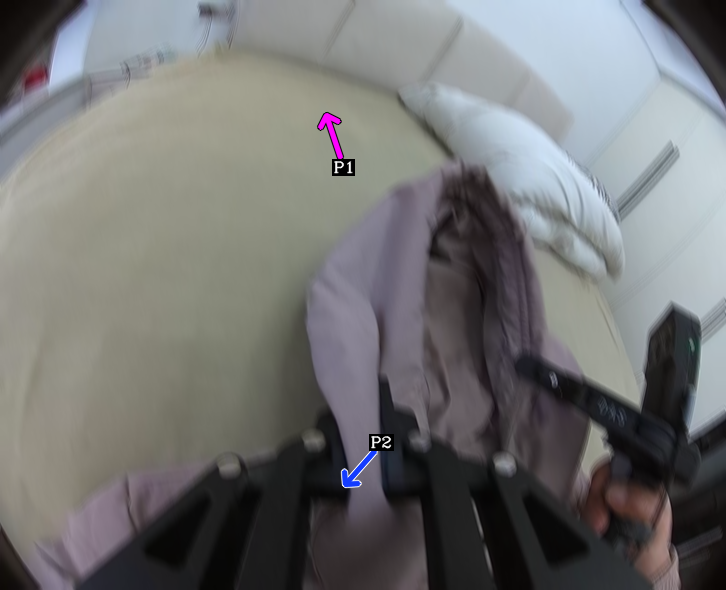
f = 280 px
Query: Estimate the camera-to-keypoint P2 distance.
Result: Approximately 6.8 cm.
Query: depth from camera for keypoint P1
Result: About 50.1 cm from the camera.
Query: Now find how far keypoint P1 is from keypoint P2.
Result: roughly 65.3 cm
